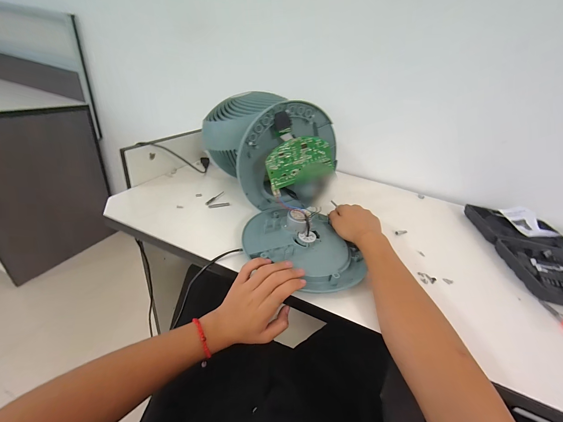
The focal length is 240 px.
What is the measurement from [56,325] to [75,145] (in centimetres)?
92.2

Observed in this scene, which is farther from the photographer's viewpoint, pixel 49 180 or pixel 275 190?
pixel 49 180

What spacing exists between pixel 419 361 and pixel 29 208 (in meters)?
1.520

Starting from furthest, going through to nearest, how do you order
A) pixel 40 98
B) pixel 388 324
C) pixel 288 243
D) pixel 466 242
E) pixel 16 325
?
pixel 40 98 → pixel 16 325 → pixel 466 242 → pixel 288 243 → pixel 388 324

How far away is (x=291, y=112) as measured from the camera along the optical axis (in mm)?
481

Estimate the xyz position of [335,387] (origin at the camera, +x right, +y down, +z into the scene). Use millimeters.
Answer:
(89, 290, 395)

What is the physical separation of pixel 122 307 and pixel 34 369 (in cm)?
42.9

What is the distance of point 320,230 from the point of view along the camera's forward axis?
1.600 feet

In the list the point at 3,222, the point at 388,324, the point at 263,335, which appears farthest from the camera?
the point at 3,222

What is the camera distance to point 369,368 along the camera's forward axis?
477mm

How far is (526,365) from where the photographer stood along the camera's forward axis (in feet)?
1.121

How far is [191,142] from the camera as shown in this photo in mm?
721

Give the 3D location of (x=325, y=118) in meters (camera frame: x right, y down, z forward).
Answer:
(0.095, -0.199, 0.514)

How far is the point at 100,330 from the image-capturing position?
1387 mm

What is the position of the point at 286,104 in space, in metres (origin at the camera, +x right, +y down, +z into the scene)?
(0.010, -0.208, 0.467)

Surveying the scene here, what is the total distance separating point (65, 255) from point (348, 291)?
4.875 feet

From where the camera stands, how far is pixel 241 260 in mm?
431

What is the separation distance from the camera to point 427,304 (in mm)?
327

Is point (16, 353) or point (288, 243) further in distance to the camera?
point (16, 353)

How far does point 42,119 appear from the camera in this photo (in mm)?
1085

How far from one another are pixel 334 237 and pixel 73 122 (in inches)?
57.12

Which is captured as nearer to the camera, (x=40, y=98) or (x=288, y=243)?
(x=288, y=243)

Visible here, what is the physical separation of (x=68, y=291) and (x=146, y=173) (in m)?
1.147
